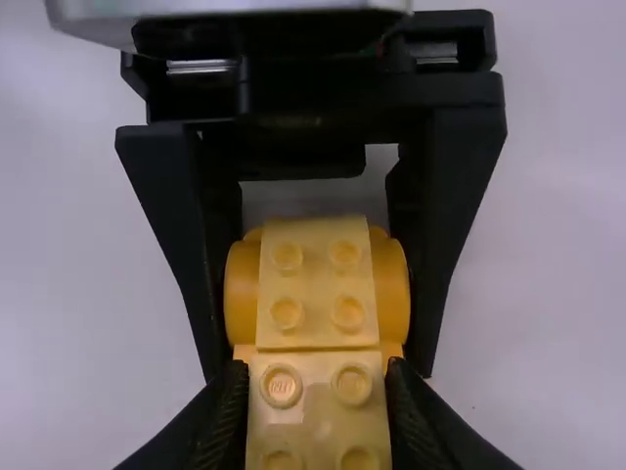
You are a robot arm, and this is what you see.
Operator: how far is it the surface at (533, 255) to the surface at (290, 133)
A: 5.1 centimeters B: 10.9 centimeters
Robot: B
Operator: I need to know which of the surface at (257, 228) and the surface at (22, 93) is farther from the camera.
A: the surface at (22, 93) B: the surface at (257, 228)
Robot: A
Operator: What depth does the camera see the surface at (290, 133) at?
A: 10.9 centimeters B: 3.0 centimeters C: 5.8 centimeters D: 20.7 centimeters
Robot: A
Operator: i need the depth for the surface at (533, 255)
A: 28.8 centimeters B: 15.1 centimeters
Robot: B
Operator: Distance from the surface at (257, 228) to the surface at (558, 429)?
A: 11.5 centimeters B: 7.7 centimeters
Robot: A
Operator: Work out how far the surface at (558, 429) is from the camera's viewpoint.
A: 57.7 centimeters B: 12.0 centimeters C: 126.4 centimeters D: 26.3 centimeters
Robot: B
